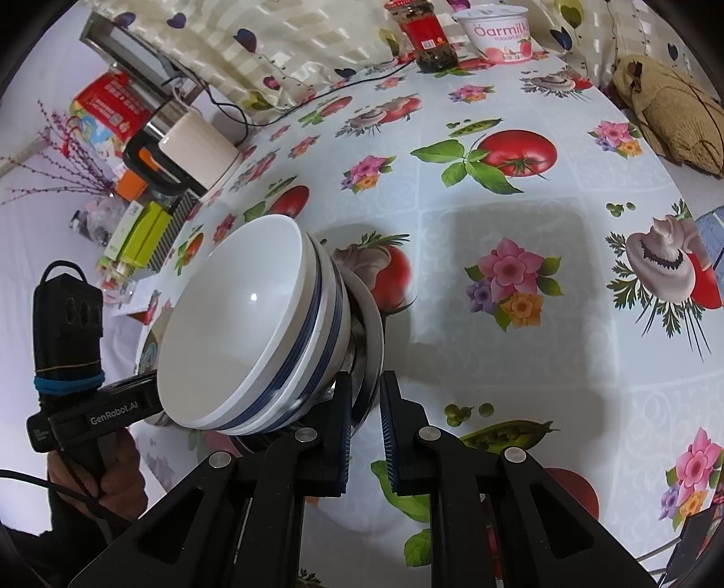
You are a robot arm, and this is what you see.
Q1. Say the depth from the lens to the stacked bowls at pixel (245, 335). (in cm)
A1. I'd estimate 16cm.

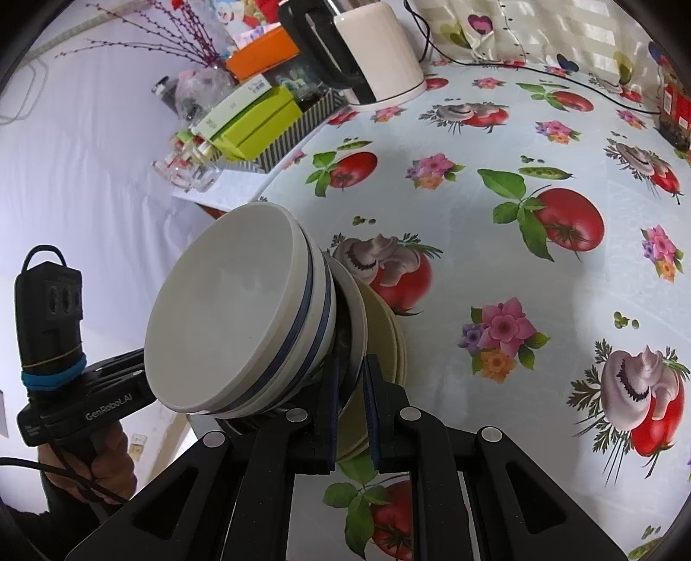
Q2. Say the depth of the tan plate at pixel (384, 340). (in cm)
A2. I'd estimate 16cm.

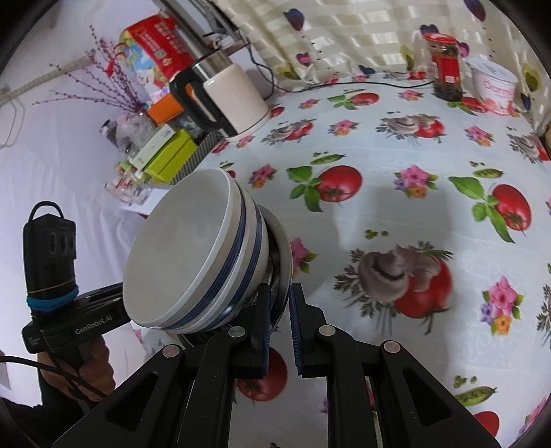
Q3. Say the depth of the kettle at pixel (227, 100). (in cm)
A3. I'd estimate 41cm.

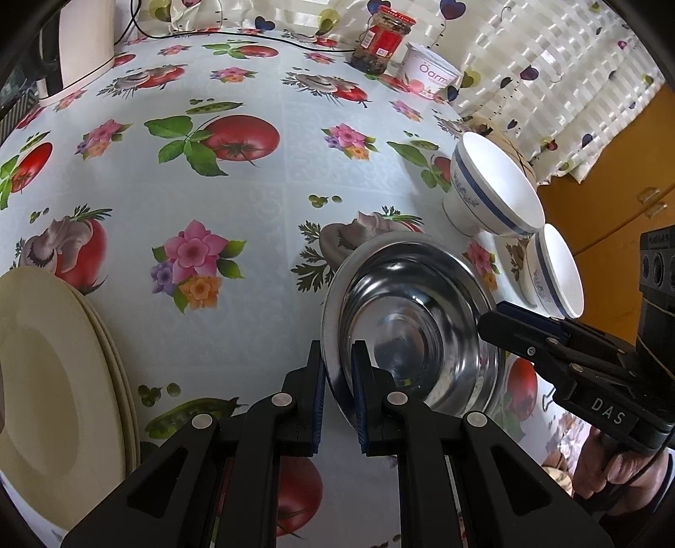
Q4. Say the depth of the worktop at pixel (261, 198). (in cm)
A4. I'd estimate 17cm.

